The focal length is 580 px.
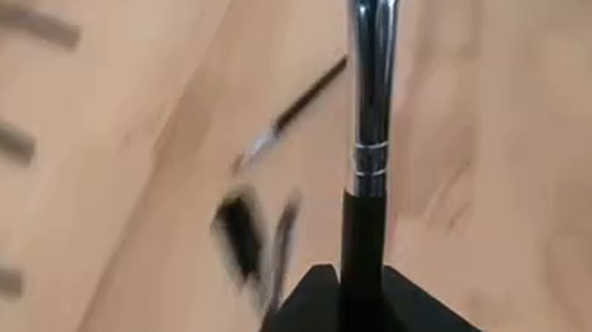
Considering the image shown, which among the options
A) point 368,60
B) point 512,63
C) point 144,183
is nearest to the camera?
point 368,60

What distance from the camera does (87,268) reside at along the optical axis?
0.275 m

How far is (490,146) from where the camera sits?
1.243 ft

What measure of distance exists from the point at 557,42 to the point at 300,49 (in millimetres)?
215

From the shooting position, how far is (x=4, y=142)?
305mm

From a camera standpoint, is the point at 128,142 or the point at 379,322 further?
the point at 128,142

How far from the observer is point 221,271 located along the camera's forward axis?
0.947ft

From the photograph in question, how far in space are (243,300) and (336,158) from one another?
10.7 cm

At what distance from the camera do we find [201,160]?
12.77 inches

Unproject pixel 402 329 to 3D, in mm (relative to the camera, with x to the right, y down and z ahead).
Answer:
(14, 22, 76)

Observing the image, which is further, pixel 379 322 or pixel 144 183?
pixel 144 183

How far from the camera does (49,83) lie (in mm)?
333

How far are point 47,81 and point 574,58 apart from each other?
15.00 inches

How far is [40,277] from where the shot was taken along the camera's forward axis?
268 mm

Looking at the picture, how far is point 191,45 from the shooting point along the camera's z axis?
373mm

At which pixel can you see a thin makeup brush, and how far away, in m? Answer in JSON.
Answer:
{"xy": [370, 67], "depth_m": 0.086}

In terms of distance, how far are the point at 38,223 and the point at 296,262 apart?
12.9 centimetres

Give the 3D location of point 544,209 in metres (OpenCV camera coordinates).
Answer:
(0.155, 0.027, 0.358)
